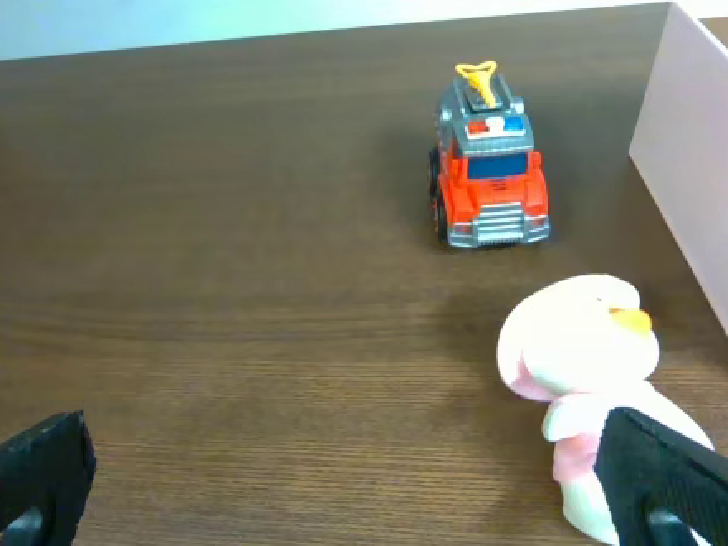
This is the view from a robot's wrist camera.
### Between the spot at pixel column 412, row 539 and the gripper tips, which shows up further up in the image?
the gripper tips

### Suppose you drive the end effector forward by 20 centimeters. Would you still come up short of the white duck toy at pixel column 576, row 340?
no

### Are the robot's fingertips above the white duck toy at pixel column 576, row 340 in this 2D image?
no

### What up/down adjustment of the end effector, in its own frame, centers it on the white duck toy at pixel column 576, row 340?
5.5 centimeters down

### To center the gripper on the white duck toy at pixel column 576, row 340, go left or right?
right

